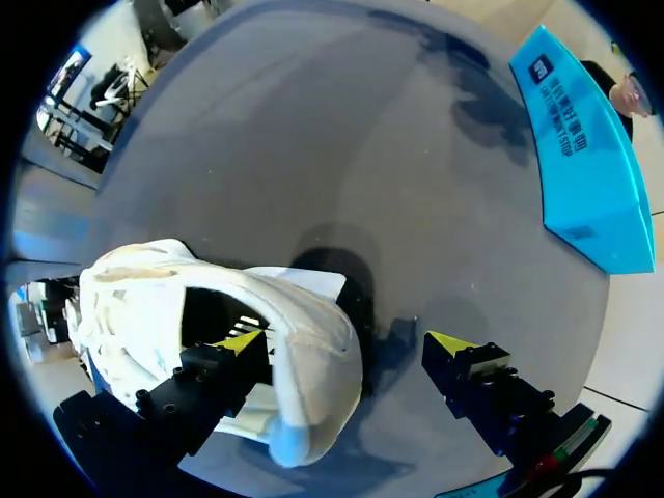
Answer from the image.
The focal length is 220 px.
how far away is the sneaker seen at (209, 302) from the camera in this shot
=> 15.9 cm
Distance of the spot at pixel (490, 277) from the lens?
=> 17.1 cm
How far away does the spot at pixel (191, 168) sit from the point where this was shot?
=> 16.6 cm
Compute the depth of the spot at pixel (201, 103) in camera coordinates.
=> 17.1 cm
